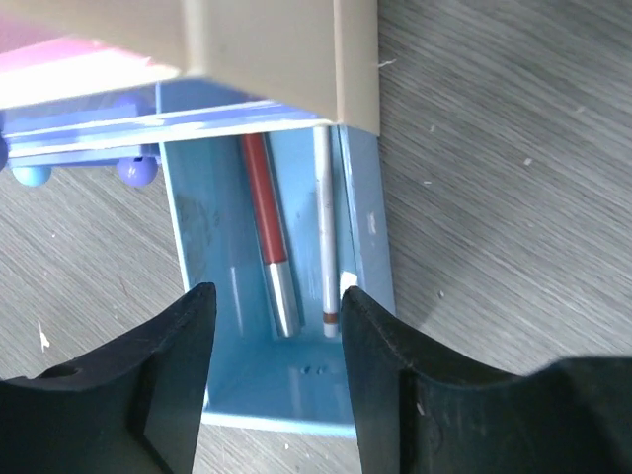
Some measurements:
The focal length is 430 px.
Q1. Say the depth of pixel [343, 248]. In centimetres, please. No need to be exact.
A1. 21

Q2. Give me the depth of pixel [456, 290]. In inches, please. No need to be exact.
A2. 8

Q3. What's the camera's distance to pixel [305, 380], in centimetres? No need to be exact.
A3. 19

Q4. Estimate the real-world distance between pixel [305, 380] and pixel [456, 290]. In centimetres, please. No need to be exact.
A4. 8

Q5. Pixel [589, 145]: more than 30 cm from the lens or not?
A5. No

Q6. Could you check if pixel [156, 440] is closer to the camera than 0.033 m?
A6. No

